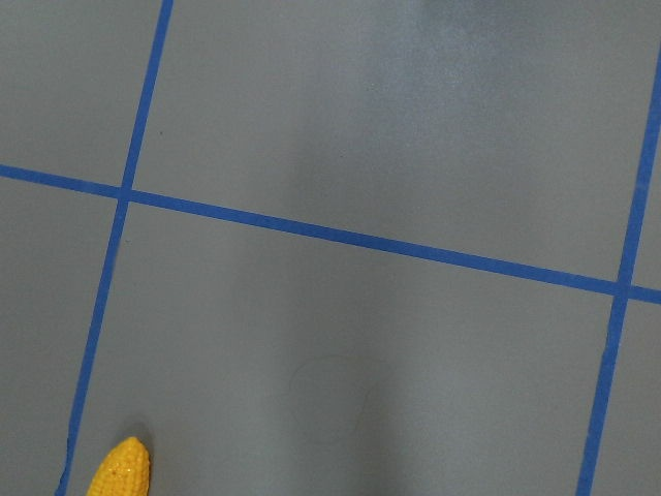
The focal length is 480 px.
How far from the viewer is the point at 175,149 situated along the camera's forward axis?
0.400 m

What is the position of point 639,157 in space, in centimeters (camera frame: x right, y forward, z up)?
(23.0, 35.3, 6.6)

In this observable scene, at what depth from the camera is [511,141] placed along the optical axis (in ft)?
1.199

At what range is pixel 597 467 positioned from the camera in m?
0.348

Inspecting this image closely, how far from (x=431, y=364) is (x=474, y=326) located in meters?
0.044

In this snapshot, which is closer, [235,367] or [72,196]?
[235,367]

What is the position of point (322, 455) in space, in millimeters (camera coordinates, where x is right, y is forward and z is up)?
(-6, 373, -163)

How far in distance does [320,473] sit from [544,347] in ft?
0.646

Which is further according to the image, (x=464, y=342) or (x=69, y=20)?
(x=69, y=20)

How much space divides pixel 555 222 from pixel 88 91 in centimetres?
40.1

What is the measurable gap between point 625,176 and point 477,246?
11.9 centimetres

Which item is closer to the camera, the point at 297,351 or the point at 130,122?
the point at 297,351

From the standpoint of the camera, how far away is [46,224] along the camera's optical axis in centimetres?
41.2

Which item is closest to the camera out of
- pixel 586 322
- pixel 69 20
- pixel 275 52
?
pixel 586 322

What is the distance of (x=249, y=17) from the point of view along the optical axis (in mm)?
396

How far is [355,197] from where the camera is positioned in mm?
379

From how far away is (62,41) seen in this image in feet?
1.371

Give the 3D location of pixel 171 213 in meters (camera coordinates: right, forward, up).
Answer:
(-0.133, 0.398, 0.028)

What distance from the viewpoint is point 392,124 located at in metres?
0.377

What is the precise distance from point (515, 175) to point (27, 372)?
436 mm

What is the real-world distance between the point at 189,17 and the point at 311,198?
189 mm

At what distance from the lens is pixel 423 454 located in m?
0.363

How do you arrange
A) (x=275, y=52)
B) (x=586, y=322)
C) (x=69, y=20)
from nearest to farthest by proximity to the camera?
1. (x=586, y=322)
2. (x=275, y=52)
3. (x=69, y=20)
